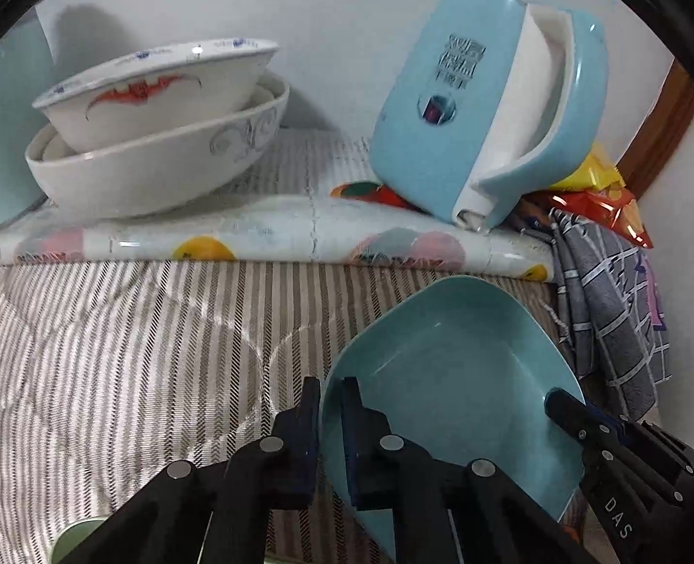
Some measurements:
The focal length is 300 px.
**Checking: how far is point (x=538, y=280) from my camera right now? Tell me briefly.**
Approximately 8.8 inches.

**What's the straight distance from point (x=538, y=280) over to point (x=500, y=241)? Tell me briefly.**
About 2.5 inches apart.

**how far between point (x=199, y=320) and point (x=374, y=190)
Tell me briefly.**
roughly 6.8 inches

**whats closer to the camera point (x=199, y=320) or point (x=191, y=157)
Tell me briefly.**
Point (x=191, y=157), I think.

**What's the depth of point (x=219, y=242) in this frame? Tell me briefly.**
About 6.0 inches from the camera.

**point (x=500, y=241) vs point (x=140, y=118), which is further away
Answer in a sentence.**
Point (x=500, y=241) is the farther one.

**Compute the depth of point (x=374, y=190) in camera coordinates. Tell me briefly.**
9.6 inches.

